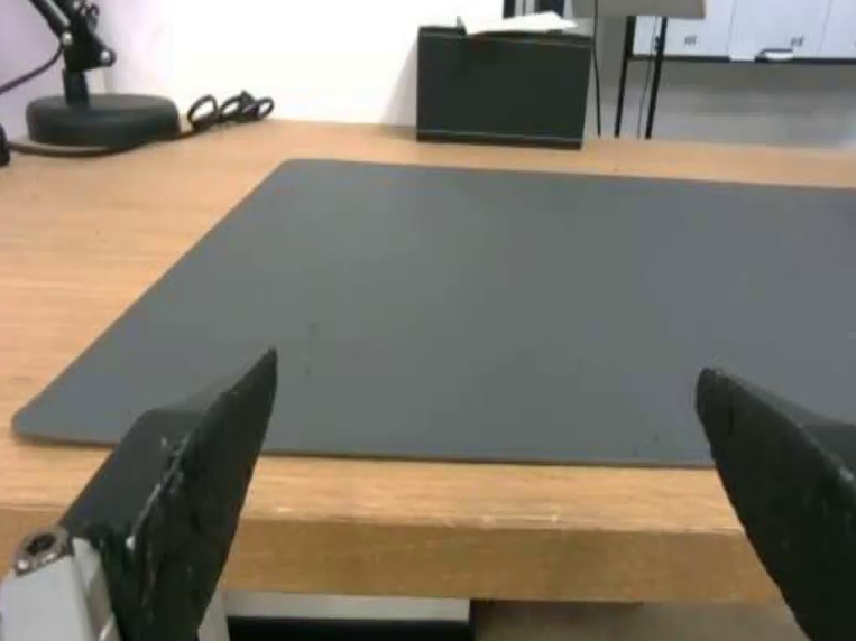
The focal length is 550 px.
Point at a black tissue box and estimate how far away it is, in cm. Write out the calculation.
Position in the image: (494, 87)
Endpoints: (417, 82), (587, 91)
Size in pixels = √((587 - 417)² + (91 - 82)²) = 170 px
Actual size ≈ 19.5 cm
Distance = focal length × actual size / size in pixels = 550 × 19.5 / 170 = 63.1 cm
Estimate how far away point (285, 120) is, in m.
0.736
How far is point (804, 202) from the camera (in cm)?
46.7
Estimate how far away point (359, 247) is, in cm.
32.2
